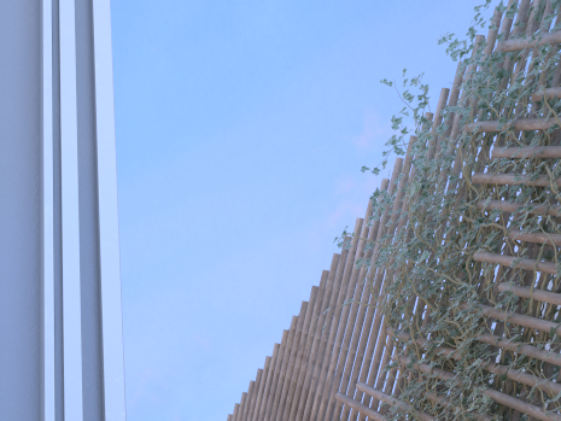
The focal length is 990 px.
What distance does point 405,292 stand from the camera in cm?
397

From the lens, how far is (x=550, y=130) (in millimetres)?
3361

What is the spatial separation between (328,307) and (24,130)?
3.52 m

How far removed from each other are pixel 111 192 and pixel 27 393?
0.24 metres

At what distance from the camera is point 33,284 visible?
44.5 inches

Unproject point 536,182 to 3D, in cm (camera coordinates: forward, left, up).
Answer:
(339, -77, 6)

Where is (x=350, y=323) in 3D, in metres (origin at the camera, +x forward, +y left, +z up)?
(4.49, -0.31, -0.46)

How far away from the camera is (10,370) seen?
1047mm

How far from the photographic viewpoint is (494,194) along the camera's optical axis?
3.59m

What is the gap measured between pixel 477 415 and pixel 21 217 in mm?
2316

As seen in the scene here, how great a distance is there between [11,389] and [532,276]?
2.59m

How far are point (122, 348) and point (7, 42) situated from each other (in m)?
0.51

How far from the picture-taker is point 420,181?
3.87 metres

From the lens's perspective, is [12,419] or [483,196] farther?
[483,196]

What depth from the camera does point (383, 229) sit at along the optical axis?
4.43 meters

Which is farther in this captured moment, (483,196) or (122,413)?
(483,196)

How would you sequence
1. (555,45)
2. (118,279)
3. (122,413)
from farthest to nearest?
(555,45) > (118,279) > (122,413)

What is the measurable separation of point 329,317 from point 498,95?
1.30 metres

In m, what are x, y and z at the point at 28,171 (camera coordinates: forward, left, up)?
(1.24, 0.29, 0.05)

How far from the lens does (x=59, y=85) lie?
4.10ft

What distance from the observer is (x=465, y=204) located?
3724 millimetres

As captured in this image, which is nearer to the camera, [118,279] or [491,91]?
[118,279]

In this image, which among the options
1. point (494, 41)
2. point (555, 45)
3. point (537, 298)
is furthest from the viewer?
point (494, 41)
